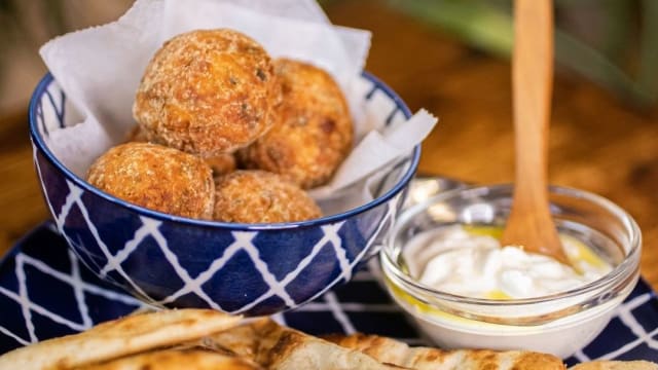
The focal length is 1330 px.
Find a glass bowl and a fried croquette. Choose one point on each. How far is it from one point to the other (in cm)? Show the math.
Glass bowl: at (516, 315), depth ≈ 42.5 cm
Fried croquette: at (207, 93), depth ≈ 41.4 cm
Offset across the image ≈ 12.1 cm
Depth offset = 42.5 − 41.4 = 1.1 cm
Distance = √(offset across the image² + depth offset²) = √(12.1² + 1.1²) = 12.1 cm
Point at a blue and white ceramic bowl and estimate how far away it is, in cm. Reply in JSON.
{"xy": [209, 244], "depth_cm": 39.6}
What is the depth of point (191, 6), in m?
0.46
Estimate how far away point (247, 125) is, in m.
0.42
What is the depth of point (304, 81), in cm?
45.9
